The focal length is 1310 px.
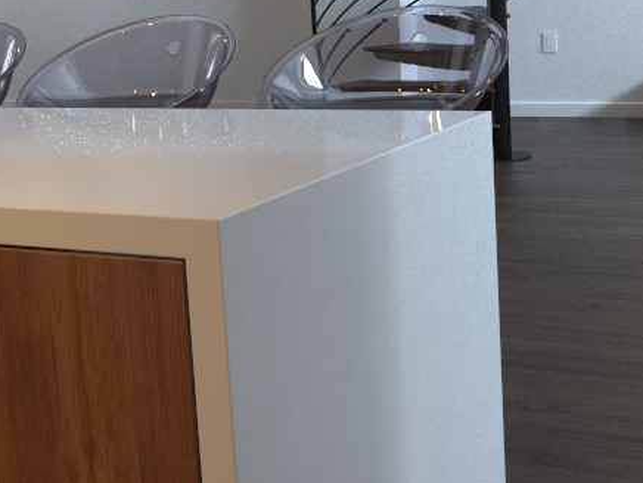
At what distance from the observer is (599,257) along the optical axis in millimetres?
4722

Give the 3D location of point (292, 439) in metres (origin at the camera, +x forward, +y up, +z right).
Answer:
(1.70, -0.25, -0.04)

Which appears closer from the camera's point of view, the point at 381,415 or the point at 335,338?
the point at 335,338

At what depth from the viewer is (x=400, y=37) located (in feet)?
9.44

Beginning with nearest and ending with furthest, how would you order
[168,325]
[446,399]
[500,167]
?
[168,325] < [446,399] < [500,167]

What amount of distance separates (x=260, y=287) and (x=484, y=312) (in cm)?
78

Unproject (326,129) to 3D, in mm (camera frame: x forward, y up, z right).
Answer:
(2180, 187, 8)

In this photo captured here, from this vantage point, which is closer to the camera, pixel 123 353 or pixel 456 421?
pixel 123 353

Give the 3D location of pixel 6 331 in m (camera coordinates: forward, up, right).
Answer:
(1.71, -0.12, -0.41)

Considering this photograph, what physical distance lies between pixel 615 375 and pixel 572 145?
3768 mm

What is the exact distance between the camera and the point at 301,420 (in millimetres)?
1719

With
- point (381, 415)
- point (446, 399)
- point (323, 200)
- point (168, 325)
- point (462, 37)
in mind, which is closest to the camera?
point (168, 325)

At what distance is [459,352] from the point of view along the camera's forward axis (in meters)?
2.20

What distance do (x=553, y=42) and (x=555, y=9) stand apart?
20cm

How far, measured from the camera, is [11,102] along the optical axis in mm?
10251

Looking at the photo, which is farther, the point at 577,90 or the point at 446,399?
the point at 577,90

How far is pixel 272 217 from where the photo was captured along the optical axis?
5.32 ft

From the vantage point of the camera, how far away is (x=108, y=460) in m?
1.67

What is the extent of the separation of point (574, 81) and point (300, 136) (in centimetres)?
628

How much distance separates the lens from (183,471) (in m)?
1.62

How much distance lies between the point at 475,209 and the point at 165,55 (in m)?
1.17

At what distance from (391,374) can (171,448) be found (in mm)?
453

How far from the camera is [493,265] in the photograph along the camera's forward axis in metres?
2.33
